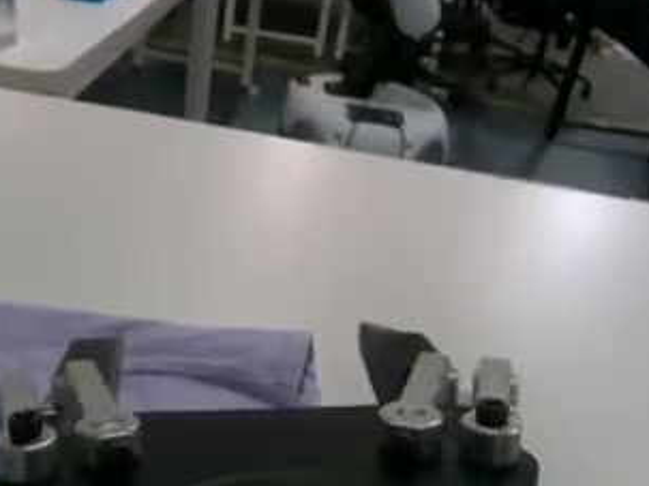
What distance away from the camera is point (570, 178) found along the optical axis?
114.00 inches

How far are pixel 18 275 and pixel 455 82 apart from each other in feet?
11.188

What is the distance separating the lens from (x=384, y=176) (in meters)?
0.599

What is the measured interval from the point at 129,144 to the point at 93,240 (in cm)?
15.0

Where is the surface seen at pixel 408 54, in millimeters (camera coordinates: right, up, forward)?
(276, 640, 2440)

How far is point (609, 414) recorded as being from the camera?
0.386m

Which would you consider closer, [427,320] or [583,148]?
[427,320]

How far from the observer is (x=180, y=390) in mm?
337

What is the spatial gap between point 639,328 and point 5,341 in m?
0.376

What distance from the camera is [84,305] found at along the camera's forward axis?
383 mm

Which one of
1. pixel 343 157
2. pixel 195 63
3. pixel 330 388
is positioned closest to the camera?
pixel 330 388

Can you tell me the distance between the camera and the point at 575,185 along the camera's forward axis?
2835 mm

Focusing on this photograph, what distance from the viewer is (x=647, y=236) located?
1.921 feet

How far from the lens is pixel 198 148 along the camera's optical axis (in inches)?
23.01

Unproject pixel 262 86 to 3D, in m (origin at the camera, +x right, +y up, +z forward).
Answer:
(-0.292, 0.716, 3.237)

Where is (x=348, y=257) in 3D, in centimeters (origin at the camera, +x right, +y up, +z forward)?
(1.4, -1.0, 47.6)

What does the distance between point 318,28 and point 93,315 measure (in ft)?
12.128

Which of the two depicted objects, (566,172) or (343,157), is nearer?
(343,157)

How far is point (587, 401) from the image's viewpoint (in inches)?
15.43

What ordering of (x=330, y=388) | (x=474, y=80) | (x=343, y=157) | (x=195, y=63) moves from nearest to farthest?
(x=330, y=388) → (x=343, y=157) → (x=195, y=63) → (x=474, y=80)

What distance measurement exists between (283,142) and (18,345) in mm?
333

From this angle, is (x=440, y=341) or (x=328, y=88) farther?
(x=328, y=88)

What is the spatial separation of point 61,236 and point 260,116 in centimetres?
252.9
